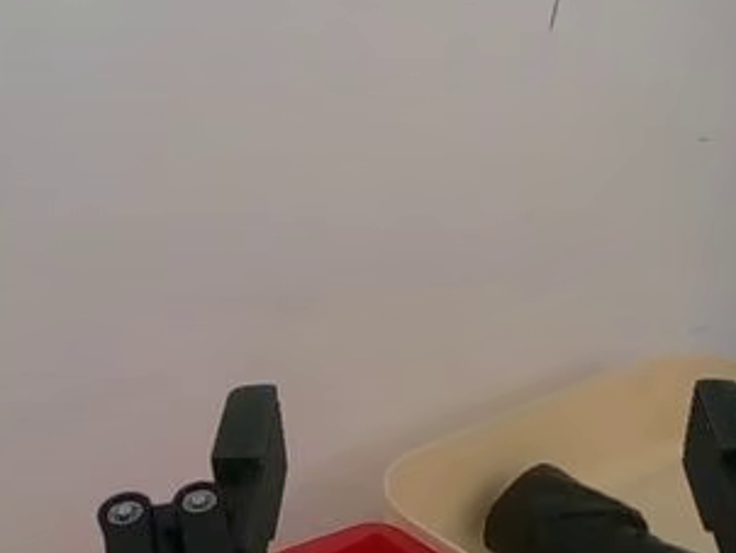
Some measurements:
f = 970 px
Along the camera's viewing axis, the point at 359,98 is 49.3 cm out.
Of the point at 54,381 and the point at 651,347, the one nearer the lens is the point at 54,381.
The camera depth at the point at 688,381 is 68.4 cm.
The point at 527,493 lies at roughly 56.4 cm from the camera.
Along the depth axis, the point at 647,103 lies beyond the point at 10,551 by 24.8 cm.
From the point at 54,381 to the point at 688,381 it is 45.3 cm.
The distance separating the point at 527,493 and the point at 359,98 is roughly 25.0 cm.
